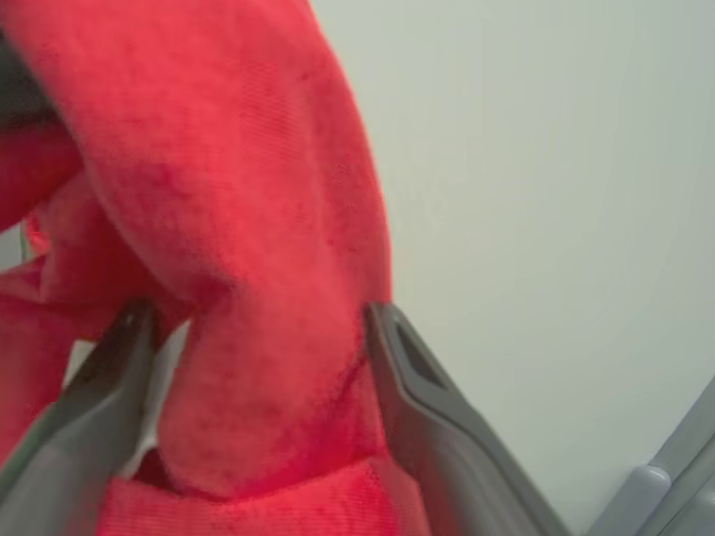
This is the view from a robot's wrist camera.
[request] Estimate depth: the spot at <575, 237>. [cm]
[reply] That's 61.3 cm.
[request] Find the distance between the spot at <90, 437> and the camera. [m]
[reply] Roughly 0.070 m.
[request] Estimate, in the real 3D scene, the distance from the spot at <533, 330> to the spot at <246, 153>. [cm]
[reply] Best guess: 62.3 cm.
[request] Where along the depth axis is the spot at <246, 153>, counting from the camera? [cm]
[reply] Its depth is about 7.9 cm.
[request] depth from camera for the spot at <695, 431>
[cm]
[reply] Approximately 64.3 cm.
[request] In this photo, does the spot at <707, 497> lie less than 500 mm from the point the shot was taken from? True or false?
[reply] False
